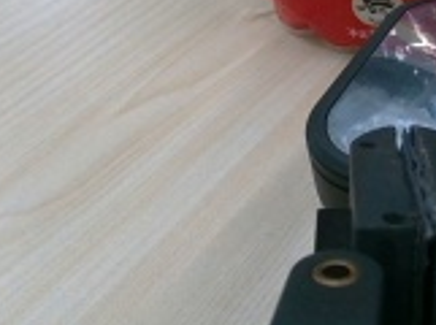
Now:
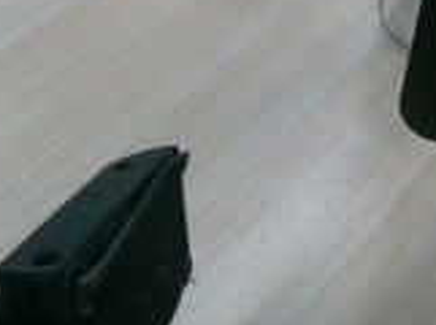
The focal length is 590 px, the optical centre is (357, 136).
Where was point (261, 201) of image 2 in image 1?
out of view
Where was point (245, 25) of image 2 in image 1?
out of view
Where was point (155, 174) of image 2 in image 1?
on the gripper
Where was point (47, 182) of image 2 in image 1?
out of view
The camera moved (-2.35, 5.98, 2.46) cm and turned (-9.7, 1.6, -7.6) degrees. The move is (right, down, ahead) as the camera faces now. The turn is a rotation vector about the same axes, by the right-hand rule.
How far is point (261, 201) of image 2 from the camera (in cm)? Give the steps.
In image 1: out of view, so can't triangulate
Depth ≈ 14.6 cm
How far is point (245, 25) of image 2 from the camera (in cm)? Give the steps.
In image 1: out of view, so can't triangulate
Depth ≈ 17.9 cm
